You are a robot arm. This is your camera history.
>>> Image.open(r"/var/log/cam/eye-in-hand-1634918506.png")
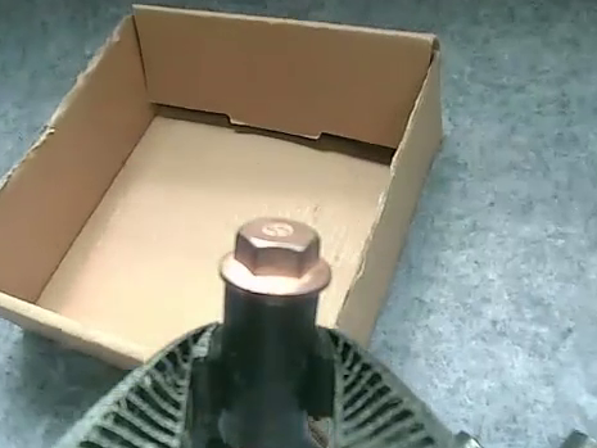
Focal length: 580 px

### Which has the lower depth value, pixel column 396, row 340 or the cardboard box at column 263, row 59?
Pixel column 396, row 340

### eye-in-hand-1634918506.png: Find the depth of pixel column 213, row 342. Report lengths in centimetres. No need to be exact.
About 11 centimeters

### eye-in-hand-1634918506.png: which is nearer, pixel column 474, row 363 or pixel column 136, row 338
Pixel column 474, row 363

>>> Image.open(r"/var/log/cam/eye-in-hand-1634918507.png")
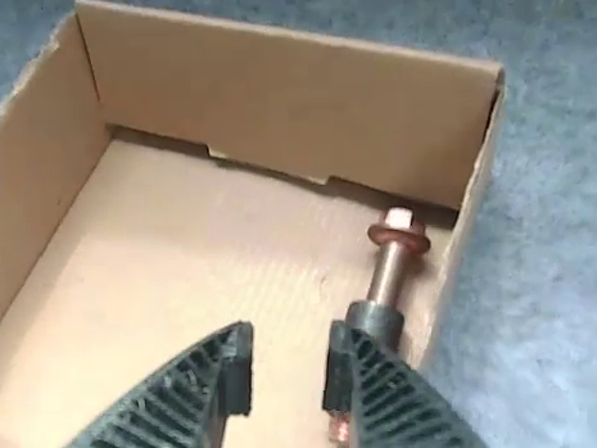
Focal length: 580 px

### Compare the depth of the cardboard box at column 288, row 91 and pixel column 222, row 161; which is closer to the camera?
The cardboard box at column 288, row 91

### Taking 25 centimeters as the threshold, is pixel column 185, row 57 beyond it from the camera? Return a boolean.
False

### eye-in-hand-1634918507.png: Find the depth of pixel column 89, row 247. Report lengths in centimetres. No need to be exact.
About 22 centimeters

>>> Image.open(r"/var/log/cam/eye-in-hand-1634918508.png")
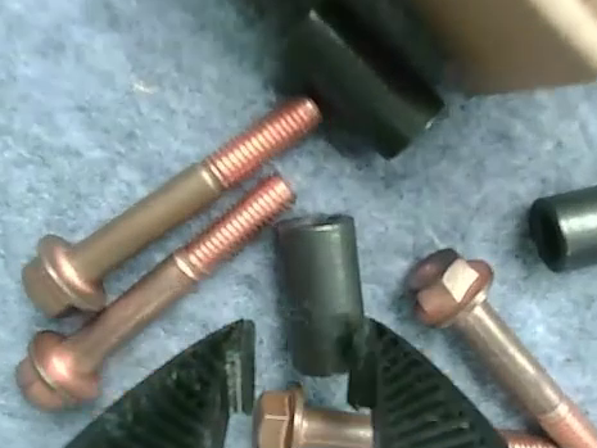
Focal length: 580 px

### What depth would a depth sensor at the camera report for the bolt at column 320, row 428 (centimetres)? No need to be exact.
About 13 centimeters

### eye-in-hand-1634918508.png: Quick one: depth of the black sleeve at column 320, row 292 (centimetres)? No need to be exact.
About 12 centimeters

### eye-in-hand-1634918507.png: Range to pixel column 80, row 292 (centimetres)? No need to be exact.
About 22 centimeters

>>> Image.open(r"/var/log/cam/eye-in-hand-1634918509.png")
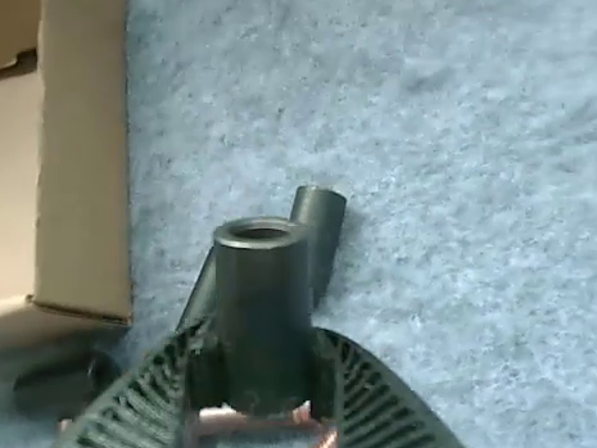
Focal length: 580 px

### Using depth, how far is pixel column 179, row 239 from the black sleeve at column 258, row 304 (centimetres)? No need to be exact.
About 12 centimeters

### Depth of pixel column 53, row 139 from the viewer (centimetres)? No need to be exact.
About 20 centimeters

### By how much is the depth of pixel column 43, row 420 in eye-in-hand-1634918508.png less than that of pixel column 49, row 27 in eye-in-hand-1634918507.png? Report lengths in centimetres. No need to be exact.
15 centimeters

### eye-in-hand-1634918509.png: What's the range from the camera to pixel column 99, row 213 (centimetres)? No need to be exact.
About 21 centimeters

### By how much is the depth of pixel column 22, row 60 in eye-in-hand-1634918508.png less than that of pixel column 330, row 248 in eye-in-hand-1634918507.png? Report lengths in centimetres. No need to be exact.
7 centimeters

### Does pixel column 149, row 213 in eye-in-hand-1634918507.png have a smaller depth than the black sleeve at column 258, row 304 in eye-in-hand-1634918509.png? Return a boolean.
False

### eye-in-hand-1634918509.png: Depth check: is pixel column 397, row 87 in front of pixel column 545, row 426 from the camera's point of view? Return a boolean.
False

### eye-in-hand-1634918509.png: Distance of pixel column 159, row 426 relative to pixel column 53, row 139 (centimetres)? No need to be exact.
About 14 centimeters

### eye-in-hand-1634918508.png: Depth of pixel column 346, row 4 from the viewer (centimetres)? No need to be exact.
About 12 centimeters

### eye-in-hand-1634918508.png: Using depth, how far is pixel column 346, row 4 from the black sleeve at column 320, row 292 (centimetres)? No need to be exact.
About 6 centimeters

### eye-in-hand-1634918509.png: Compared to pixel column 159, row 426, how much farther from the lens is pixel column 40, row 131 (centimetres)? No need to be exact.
About 10 centimeters

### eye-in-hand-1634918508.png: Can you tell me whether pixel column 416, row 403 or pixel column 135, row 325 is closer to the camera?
Pixel column 416, row 403

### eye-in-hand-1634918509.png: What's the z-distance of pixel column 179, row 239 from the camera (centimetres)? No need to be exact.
About 22 centimeters

